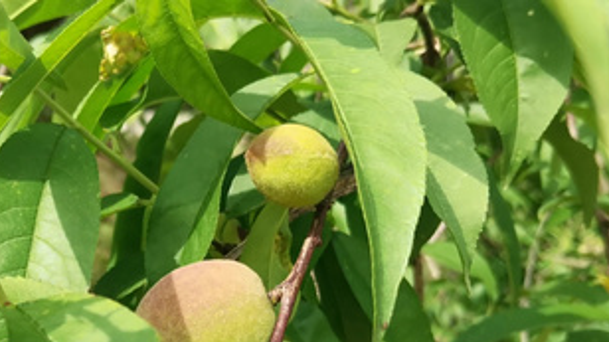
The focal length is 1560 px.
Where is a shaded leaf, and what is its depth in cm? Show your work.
Position in the image: (451, 167)
Edges: (428, 80), (467, 275)
Span in the image = sqrt((467 - 428)**2 + (275 - 80)**2) = 199 px
True span ~ 5.3 cm
Distance = focal length * true span / span in the image = 1560 * 5.3 / 199 = 41.5 cm
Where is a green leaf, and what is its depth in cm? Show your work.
Position in the image: (200, 186)
Edges: (149, 279), (267, 78)
Span in the image = sqrt((267 - 149)**2 + (279 - 78)**2) = 233 px
True span ~ 6.5 cm
Distance = focal length * true span / span in the image = 1560 * 6.5 / 233 = 43.5 cm
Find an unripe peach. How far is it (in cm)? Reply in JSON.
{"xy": [210, 321], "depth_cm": 36.9}
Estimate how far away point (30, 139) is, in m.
0.430
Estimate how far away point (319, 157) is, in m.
0.411
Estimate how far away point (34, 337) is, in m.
0.337
